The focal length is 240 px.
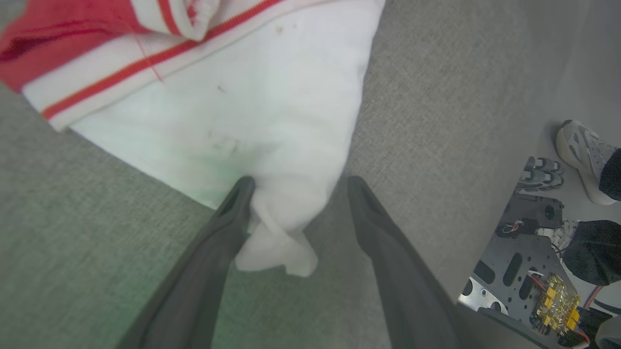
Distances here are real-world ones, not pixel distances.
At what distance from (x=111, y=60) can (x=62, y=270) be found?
0.222 ft

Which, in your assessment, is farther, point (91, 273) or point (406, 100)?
point (406, 100)

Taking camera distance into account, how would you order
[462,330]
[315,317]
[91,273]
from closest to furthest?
[462,330], [91,273], [315,317]

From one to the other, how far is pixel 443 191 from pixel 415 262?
68mm

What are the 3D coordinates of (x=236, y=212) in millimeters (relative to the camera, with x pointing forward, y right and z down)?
(77, -23, 15)

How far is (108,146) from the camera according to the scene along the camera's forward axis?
7.2 cm

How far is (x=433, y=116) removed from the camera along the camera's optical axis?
11.3cm

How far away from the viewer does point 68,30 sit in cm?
6.5

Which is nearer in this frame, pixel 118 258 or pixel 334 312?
pixel 118 258

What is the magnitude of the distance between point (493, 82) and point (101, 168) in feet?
0.584

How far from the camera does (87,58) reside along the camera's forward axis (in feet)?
0.221

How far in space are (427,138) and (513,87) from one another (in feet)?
0.227

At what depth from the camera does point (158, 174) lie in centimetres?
7.9

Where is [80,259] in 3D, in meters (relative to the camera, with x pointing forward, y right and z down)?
(0.072, -0.073, 0.030)

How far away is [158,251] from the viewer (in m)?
0.079

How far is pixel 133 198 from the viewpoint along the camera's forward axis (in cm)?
7.4

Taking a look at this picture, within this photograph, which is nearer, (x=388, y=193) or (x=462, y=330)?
(x=462, y=330)

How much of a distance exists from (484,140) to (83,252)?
0.588ft

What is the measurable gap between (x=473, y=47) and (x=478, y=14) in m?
0.018

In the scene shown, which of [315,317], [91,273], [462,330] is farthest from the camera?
[315,317]

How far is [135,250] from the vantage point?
0.251ft

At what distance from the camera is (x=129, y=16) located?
0.221 feet

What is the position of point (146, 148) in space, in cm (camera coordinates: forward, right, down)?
(7.8, -5.4, -0.6)
